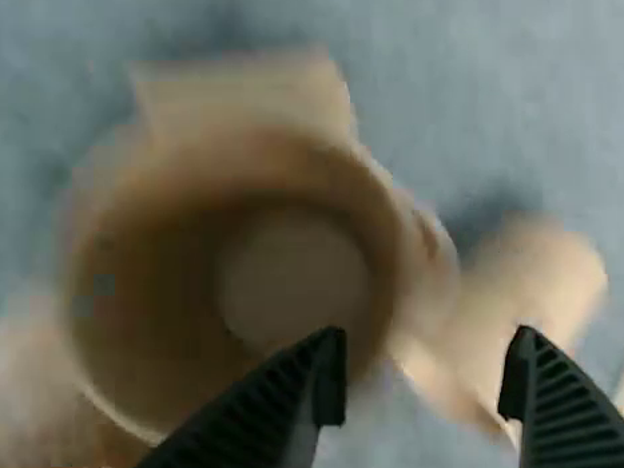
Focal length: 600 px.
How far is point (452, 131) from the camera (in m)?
0.343
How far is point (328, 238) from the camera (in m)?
0.297
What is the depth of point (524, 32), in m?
0.362
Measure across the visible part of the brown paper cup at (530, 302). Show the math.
Physical size ≈ 10.9 cm
Edges: (437, 408), (584, 241)
Apparent size = √((584 - 437)² + (408 - 241)²) = 222 px
